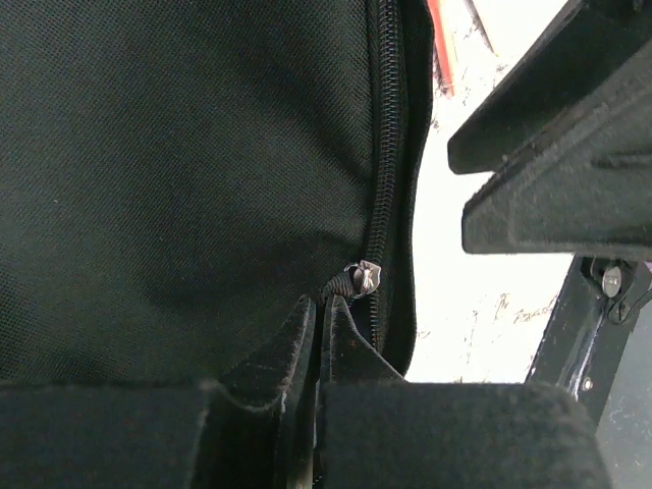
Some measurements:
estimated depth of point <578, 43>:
13.4 centimetres
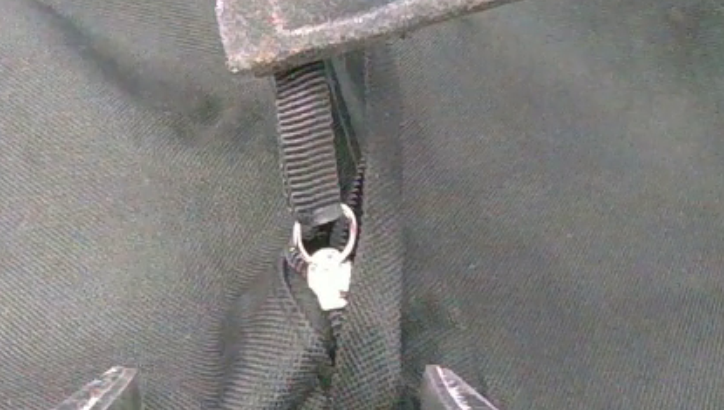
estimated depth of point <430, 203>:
21.9 centimetres
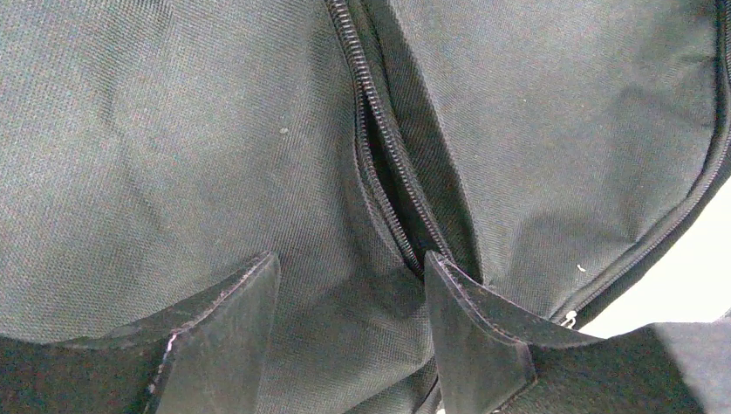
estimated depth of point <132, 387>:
5.4 centimetres
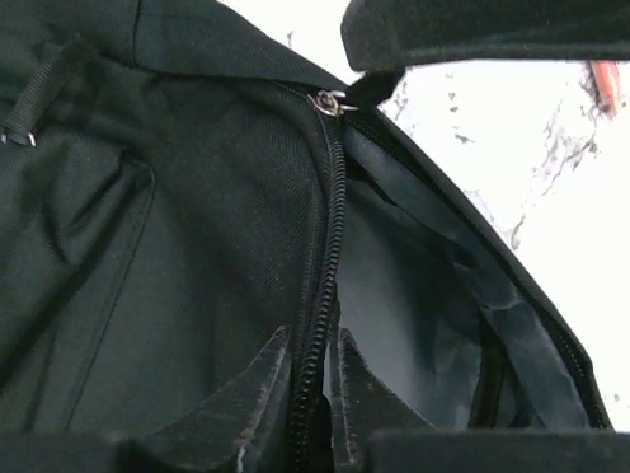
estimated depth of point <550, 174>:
28.7 centimetres
